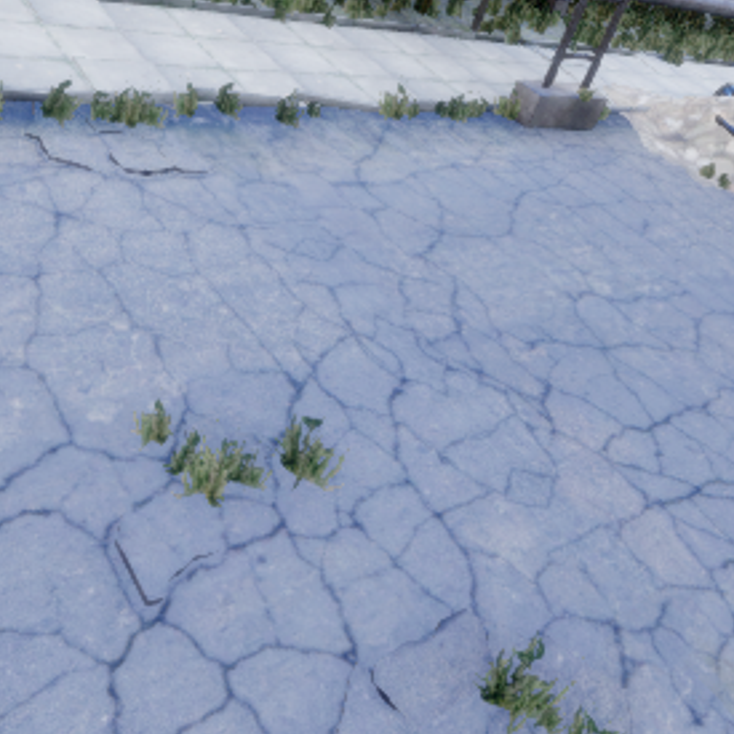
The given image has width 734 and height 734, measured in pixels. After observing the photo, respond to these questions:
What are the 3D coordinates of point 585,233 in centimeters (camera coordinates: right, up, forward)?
(276, 169, 1043)

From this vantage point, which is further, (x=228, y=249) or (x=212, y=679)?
(x=228, y=249)

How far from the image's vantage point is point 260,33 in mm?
12342

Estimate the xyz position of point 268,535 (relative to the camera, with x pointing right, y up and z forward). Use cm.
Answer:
(-58, -96, 563)

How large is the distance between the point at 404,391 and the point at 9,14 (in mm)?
7151

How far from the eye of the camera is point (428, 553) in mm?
5890

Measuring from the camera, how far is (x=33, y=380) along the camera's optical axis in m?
5.97

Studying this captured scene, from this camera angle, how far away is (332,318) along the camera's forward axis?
747 cm

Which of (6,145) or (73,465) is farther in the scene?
(6,145)

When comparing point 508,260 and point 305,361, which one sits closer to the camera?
point 305,361

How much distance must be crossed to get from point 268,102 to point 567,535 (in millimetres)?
6533

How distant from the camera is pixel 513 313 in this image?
27.7 feet

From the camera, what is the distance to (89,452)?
224 inches

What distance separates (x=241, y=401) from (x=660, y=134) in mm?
11155

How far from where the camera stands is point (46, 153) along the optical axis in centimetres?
793

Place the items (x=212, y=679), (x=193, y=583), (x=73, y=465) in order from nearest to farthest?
(x=212, y=679) → (x=193, y=583) → (x=73, y=465)

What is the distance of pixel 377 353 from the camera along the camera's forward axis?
7307 mm

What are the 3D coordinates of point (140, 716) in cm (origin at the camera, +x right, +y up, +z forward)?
(-105, -159, 463)

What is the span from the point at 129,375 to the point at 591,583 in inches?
137

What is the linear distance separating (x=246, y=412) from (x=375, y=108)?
20.6 ft

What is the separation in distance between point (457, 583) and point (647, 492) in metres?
2.09

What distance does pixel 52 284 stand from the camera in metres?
6.73

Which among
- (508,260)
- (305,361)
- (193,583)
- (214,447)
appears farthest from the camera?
(508,260)
